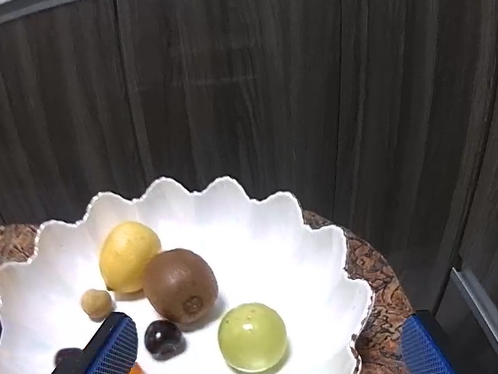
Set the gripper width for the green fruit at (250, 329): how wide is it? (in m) 0.045 metres
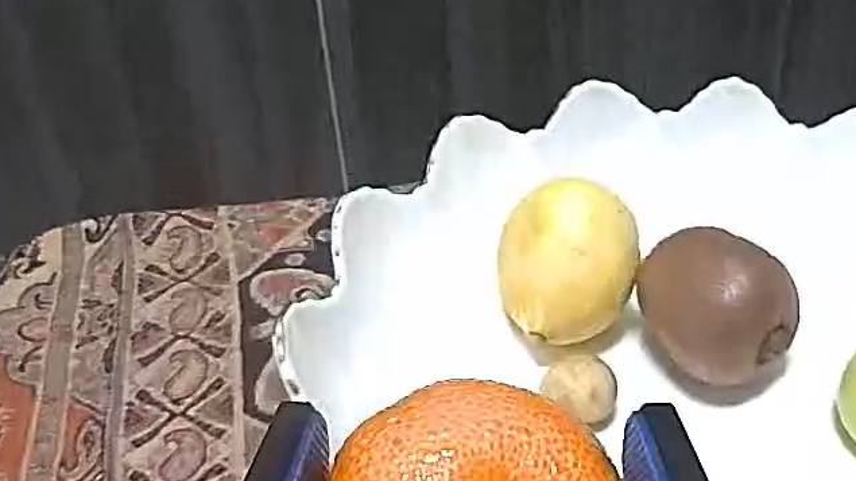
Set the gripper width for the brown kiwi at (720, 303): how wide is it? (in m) 0.059 metres
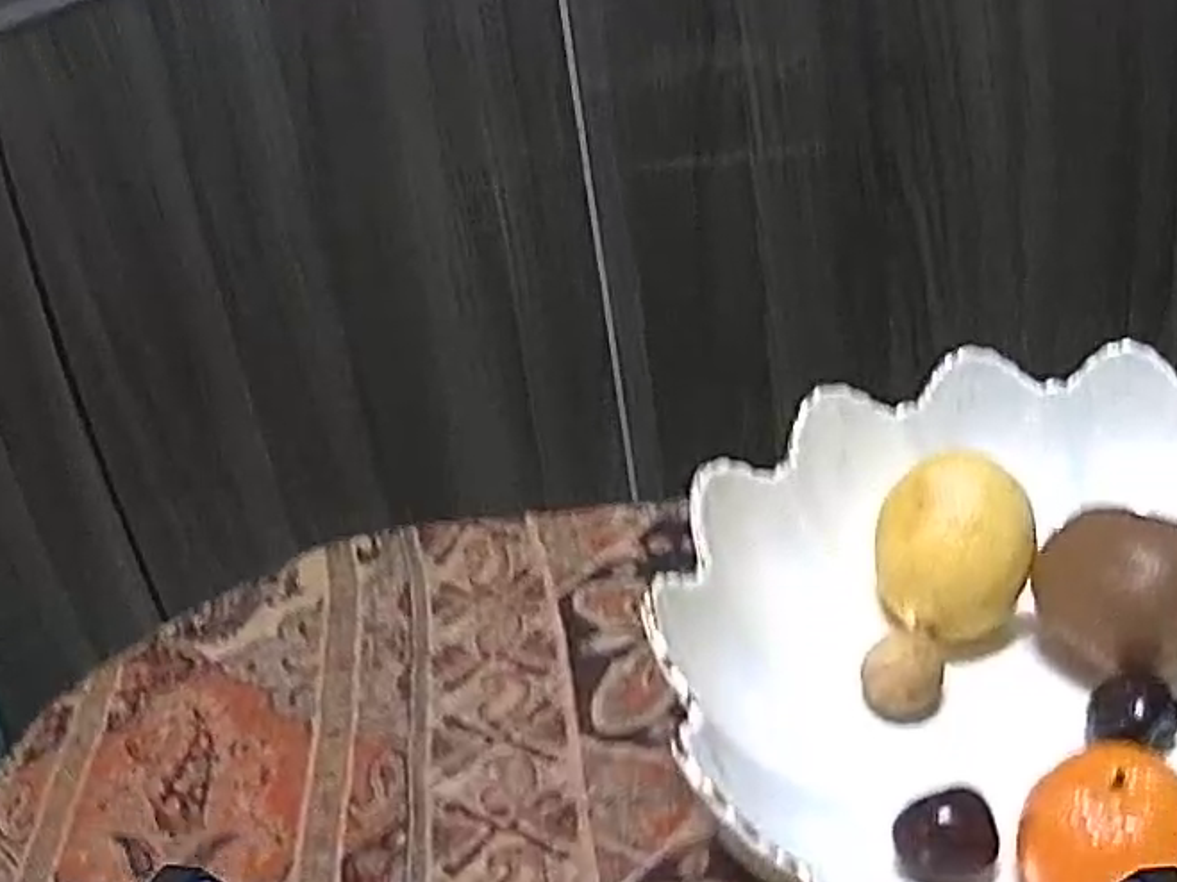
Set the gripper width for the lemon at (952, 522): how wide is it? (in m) 0.052 metres
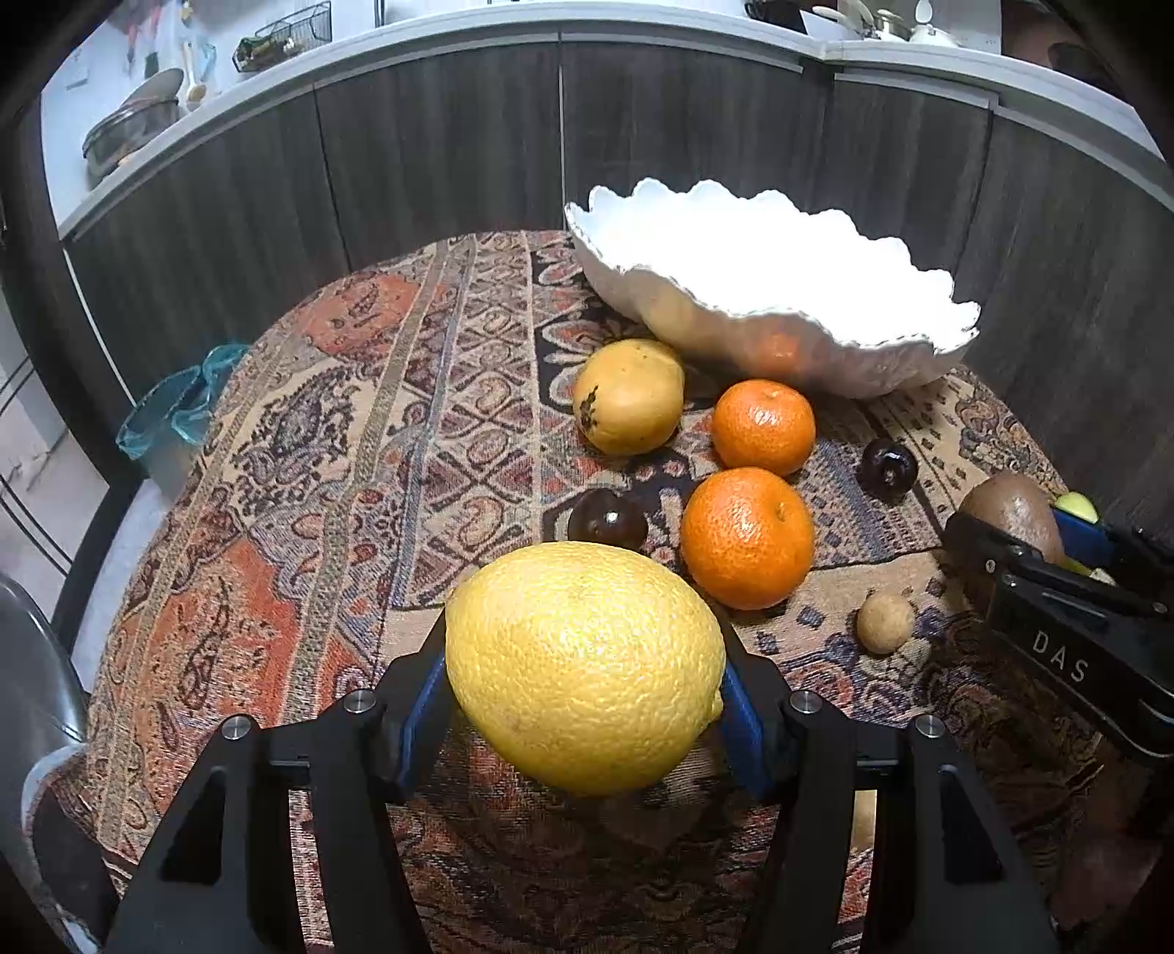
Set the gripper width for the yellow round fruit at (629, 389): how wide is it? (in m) 0.047 metres
